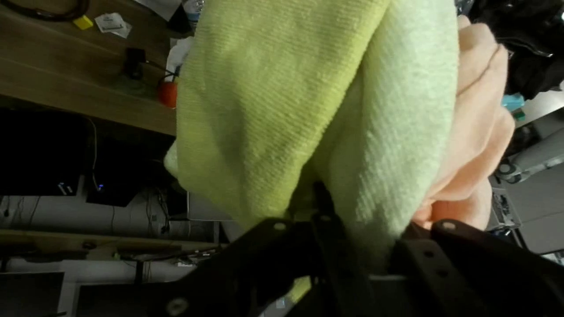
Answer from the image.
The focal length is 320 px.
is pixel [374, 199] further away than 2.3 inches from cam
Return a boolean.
true
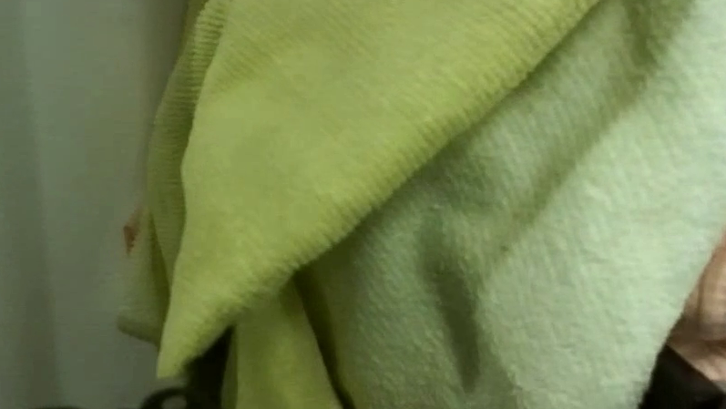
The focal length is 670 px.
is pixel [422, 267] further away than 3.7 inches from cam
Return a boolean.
true
